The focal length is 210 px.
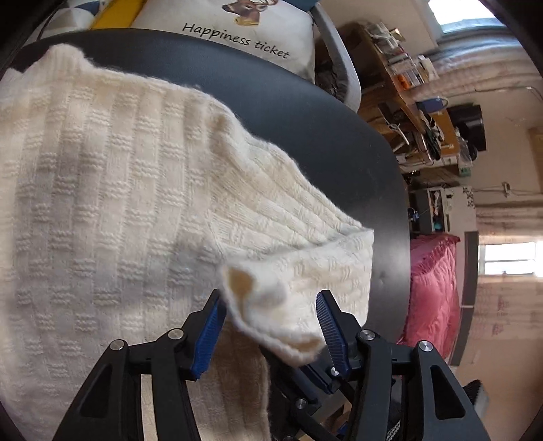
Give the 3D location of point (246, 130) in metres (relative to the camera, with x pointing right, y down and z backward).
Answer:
(-0.023, -0.103, -0.182)

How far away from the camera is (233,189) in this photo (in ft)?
0.53

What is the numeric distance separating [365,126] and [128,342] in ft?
1.62

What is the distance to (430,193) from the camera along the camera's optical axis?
6.343ft

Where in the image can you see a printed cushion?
(244,30)

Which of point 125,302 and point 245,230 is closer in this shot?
point 125,302

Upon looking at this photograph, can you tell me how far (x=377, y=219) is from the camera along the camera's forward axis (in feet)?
1.12

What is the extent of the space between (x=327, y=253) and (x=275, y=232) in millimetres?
66

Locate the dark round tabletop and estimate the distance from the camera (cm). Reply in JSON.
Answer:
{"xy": [305, 112], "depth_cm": 24.1}

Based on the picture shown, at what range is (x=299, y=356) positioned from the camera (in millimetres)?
113

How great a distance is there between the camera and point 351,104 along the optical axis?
40.0 cm

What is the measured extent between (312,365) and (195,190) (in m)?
0.15

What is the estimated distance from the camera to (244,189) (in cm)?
16.8

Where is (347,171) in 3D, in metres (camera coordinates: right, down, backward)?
(0.114, -0.099, -0.288)

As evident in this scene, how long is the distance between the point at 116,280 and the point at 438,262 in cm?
146.4

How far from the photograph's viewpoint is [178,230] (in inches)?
5.36

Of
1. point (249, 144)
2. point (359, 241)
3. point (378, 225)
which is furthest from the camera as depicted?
point (378, 225)

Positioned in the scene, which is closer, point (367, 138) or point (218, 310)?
point (218, 310)

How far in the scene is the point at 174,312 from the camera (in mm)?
130
